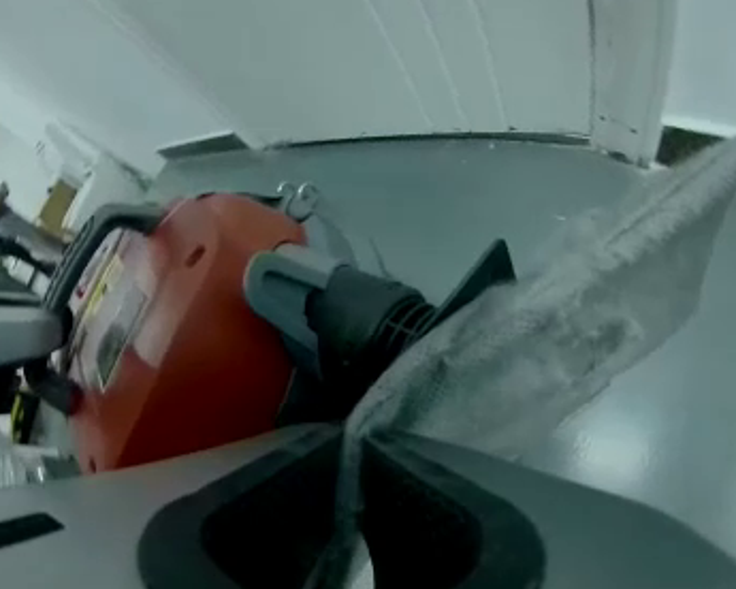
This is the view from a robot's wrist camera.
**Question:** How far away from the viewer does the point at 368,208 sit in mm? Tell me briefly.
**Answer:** 679 mm.

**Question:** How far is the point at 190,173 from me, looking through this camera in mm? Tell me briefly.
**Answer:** 1230 mm.

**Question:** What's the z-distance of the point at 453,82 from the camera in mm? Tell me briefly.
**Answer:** 498 mm or so.

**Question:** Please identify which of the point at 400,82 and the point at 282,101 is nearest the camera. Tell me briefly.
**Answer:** The point at 400,82 is nearer.

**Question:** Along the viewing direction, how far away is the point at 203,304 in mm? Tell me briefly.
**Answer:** Around 125 mm.

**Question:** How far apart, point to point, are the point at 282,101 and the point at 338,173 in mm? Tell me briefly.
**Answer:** The distance is about 234 mm.

